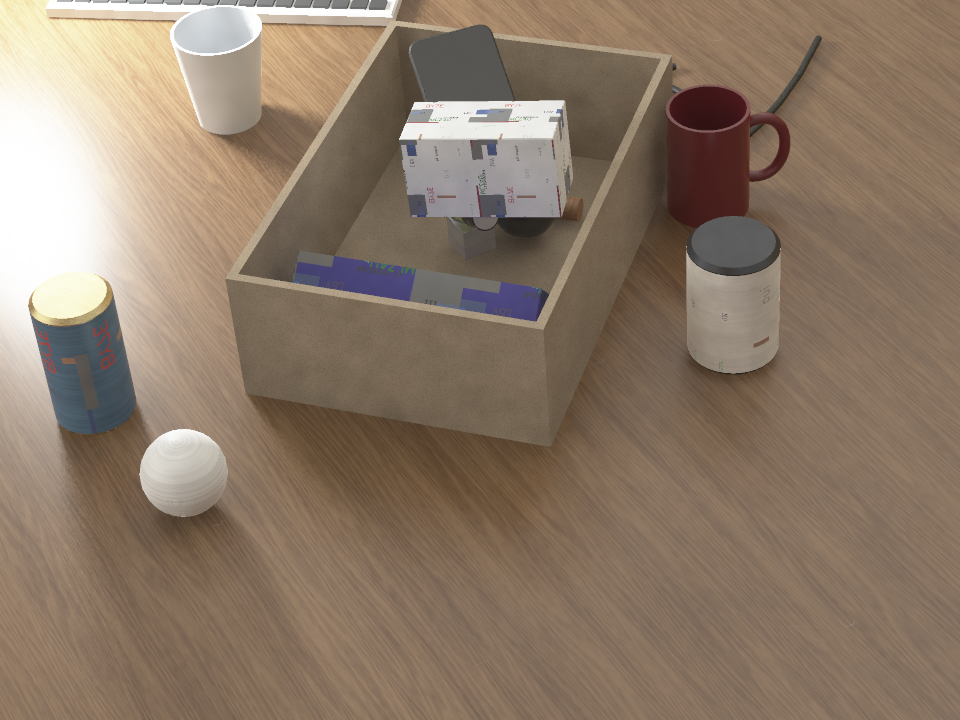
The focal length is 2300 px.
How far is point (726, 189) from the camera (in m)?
1.972
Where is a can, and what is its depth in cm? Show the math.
Location: (83, 352)
Endpoints: (64, 273), (103, 432)
Size in pixels = √((103 − 64)² + (432 − 273)²) = 164 px
Physical size ≈ 13.3 cm
Depth = focal length × physical size / size in pixels = 2300 × 13.3 / 164 = 186.5 cm
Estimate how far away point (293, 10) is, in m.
2.285
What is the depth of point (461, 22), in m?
2.274
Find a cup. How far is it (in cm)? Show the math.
Location: (221, 66)
Endpoints: (181, 70), (261, 70)
Size in pixels = 261 − 181 = 80 px
Physical size ≈ 7.3 cm
Depth = focal length × physical size / size in pixels = 2300 × 7.3 / 80 = 209.9 cm
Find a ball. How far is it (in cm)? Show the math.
Location: (183, 473)
Endpoints: (153, 442), (214, 503)
Size in pixels = √((214 − 153)² + (503 − 442)²) = 86 px
Physical size ≈ 6.5 cm
Depth = focal length × physical size / size in pixels = 2300 × 6.5 / 86 = 173.8 cm
